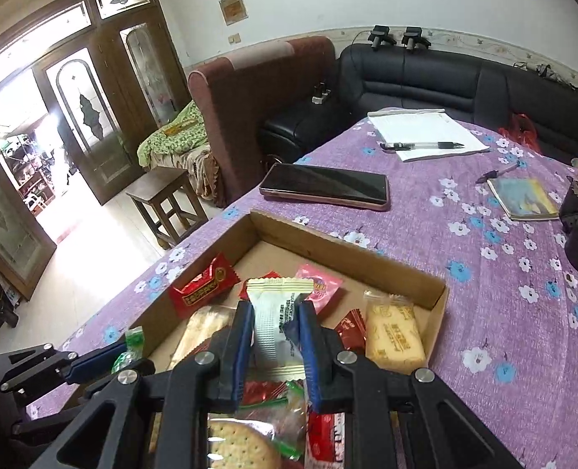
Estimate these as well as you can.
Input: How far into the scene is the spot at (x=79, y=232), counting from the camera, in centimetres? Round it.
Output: 207cm.
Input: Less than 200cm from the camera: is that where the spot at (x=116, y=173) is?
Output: No.
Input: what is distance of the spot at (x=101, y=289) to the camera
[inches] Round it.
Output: 55in.
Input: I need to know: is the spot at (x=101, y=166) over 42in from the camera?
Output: Yes.
